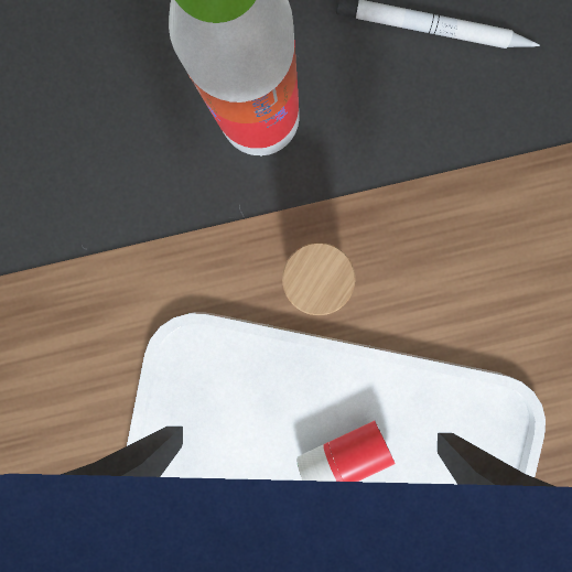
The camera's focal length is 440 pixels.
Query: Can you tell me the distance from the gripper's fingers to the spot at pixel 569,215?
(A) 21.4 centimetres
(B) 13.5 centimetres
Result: (A) 21.4 centimetres
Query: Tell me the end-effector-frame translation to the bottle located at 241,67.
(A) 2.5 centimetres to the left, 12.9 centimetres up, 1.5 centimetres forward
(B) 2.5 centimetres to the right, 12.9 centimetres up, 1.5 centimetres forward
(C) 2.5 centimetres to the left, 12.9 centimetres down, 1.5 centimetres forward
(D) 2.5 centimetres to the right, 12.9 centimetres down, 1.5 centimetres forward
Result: (A) 2.5 centimetres to the left, 12.9 centimetres up, 1.5 centimetres forward
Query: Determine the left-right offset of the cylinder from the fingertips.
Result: 0.3 centimetres to the right
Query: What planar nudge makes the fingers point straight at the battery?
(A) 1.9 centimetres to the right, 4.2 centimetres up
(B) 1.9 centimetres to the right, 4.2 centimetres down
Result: (B) 1.9 centimetres to the right, 4.2 centimetres down
